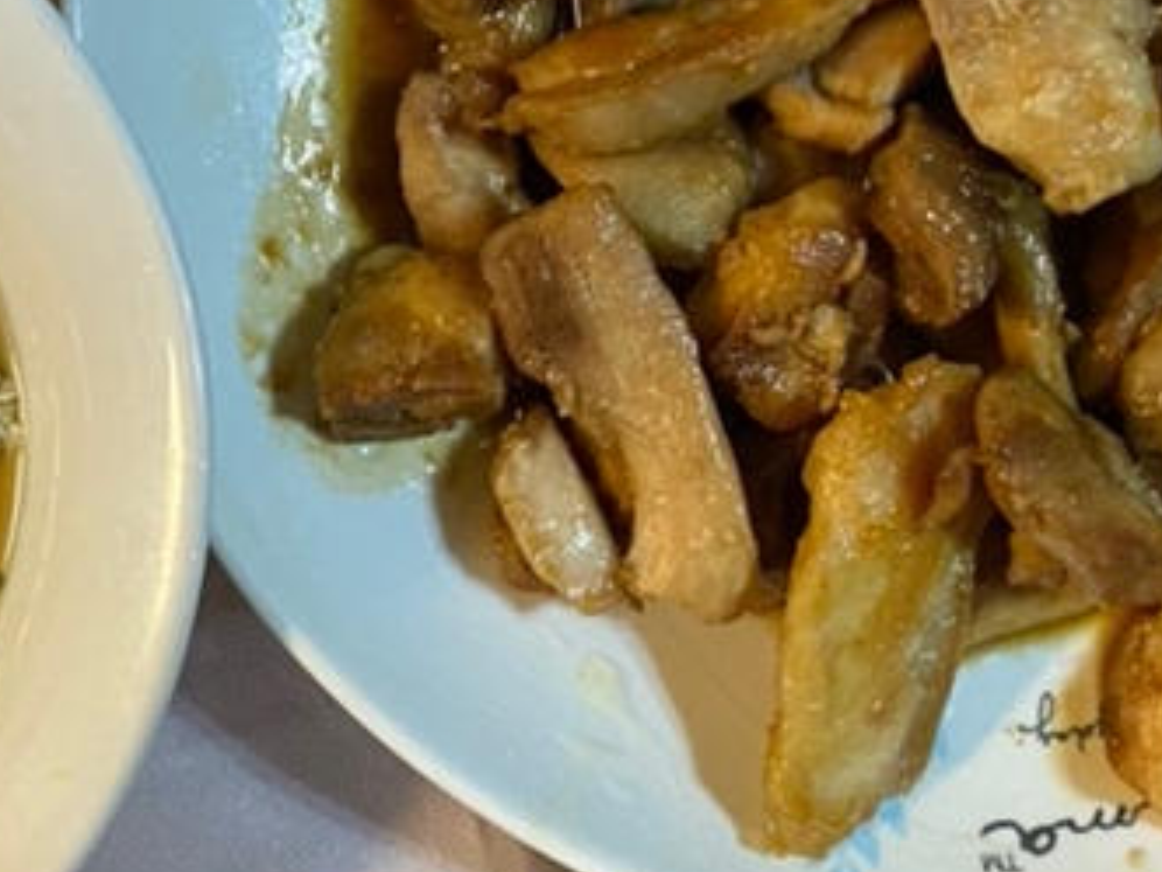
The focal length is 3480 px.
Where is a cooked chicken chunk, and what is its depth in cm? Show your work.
Pixel: (873, 604)
Edges: (817, 852), (929, 358)
Size in the image = √((929 − 817)² + (852 − 358)²) = 507 px
Actual size ≈ 6.3 cm
Distance from the camera = focal length × actual size / size in the image = 3480 × 6.3 / 507 = 43.2 cm
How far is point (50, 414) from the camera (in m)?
0.391
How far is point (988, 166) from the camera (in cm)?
44.4
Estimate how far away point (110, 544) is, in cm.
38.3
